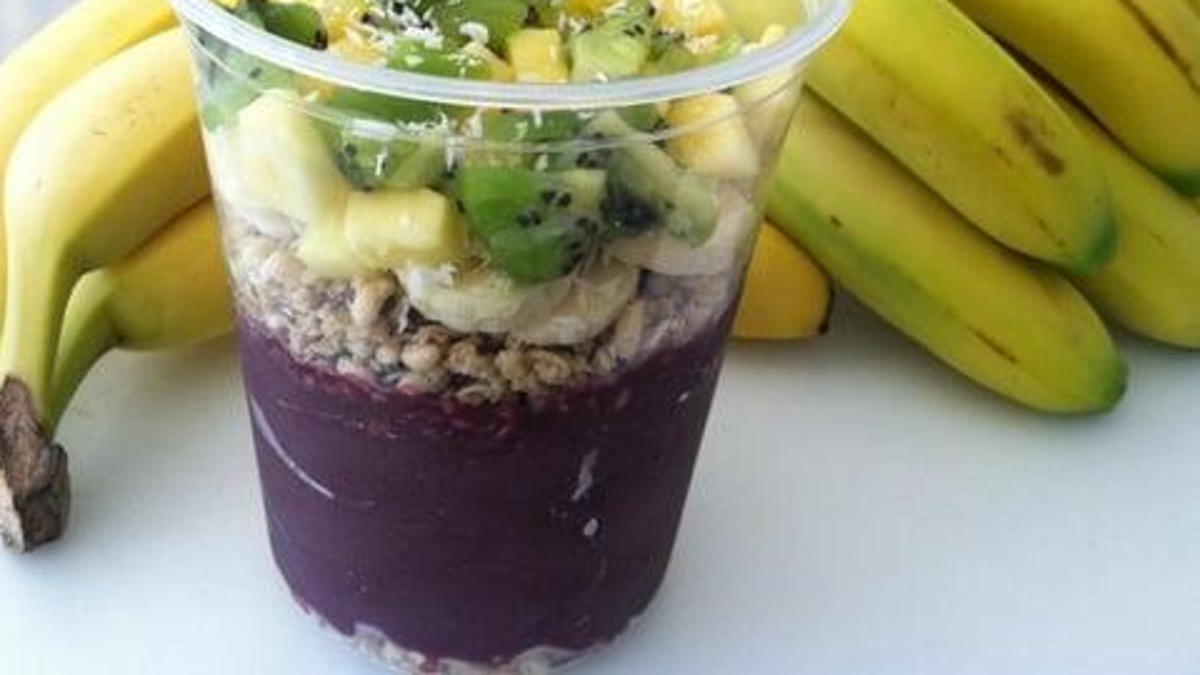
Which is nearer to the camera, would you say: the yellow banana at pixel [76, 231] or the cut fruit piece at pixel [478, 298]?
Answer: cut fruit piece
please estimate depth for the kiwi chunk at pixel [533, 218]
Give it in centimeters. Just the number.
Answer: 33.7
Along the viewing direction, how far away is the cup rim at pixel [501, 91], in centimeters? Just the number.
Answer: 32.6
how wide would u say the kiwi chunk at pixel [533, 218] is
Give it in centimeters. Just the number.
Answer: 1.9
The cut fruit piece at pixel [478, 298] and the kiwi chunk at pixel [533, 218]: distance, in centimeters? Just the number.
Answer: 1.5
